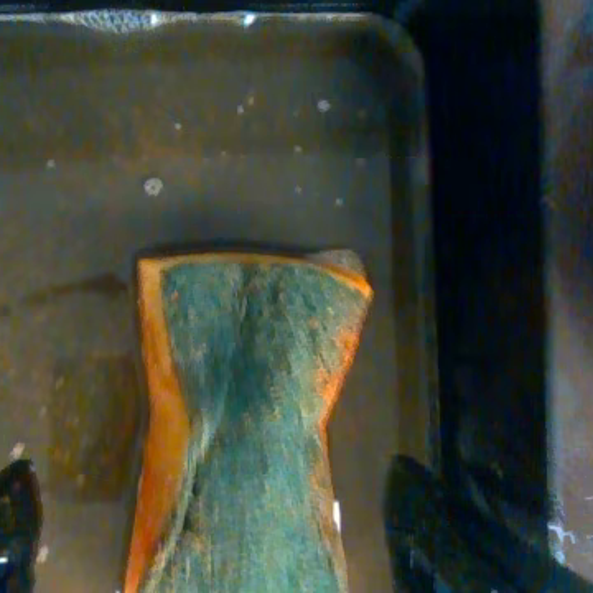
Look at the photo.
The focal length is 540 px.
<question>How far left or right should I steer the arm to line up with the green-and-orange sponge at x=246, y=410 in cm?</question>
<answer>right by 0.7</answer>
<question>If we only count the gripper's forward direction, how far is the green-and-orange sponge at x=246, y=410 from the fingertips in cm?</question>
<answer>2.5</answer>
